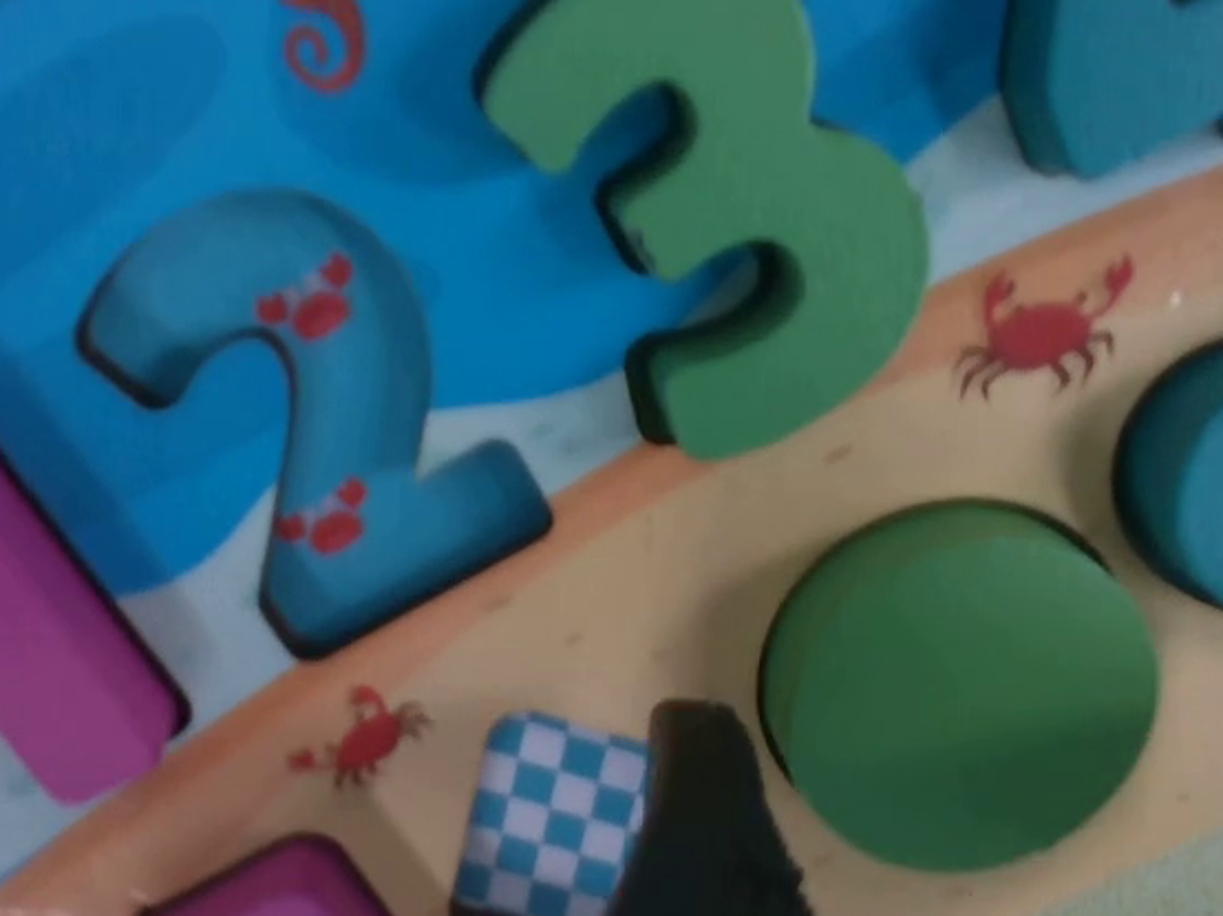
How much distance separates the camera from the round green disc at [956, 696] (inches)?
About 4.6 in.
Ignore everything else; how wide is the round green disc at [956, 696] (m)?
Roughly 0.032 m.
